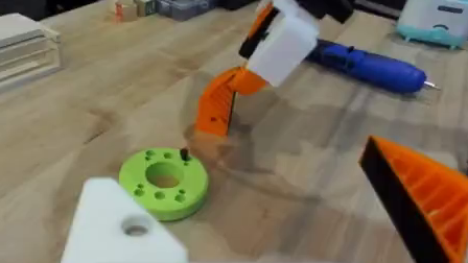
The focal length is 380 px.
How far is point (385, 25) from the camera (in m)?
0.835
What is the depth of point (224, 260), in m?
0.328
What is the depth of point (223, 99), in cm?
44.0
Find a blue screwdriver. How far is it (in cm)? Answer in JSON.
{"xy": [374, 61], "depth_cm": 59.0}
